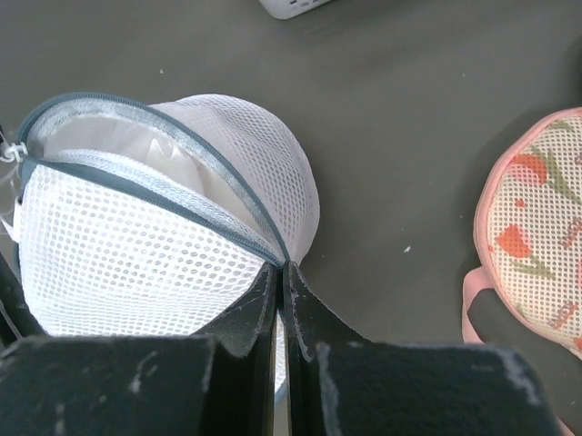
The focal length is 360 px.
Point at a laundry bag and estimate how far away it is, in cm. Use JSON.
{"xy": [155, 209], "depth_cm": 15.0}
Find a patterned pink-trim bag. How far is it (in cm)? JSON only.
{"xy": [528, 218], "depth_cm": 24.1}
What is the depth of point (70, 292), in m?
0.169
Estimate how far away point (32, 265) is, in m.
0.169
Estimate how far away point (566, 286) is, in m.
0.233
